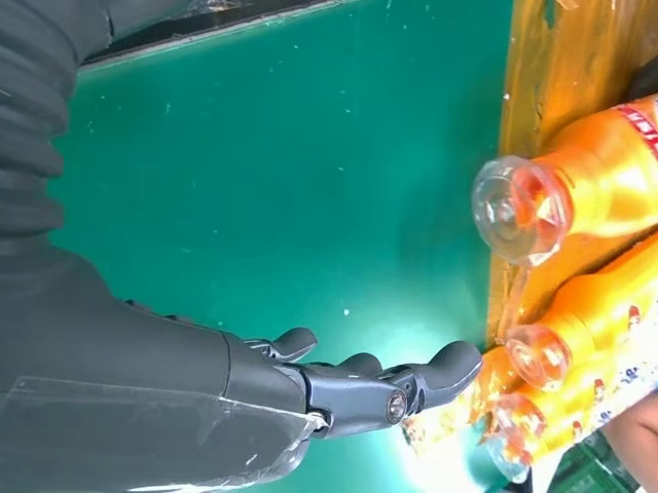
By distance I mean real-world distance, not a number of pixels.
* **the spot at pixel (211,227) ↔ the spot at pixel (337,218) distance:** 0.070 m.
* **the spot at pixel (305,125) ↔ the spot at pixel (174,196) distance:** 0.070 m.
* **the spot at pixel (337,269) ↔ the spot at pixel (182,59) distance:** 0.146 m.
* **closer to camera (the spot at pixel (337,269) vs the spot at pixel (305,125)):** The spot at pixel (305,125).
